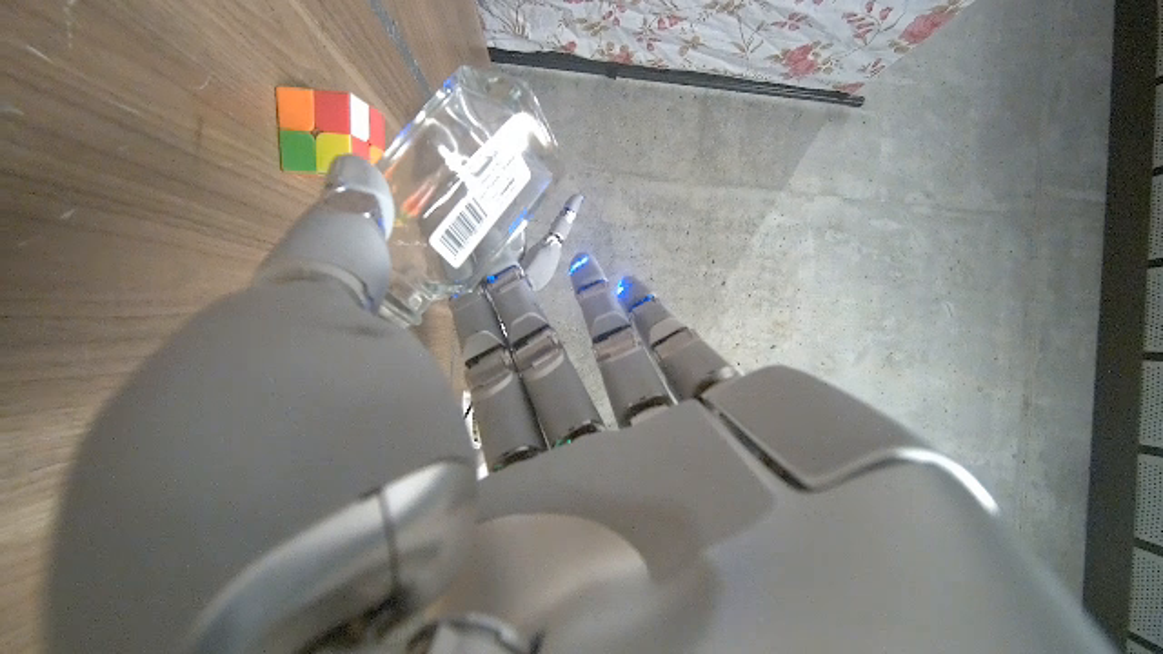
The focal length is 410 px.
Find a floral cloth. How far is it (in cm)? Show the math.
Pixel: (822, 44)
Edges: (498, 47), (911, 47)
Size in pixels = 911 - 498 = 413 px
Real size ≈ 81.2 cm
Distance = focal length * real size / size in pixels = 410 * 81.2 / 413 = 80.6 cm
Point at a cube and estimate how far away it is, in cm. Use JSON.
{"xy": [329, 124], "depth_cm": 27.0}
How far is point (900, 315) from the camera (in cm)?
101.7
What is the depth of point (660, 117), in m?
0.987
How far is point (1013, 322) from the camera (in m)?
1.027
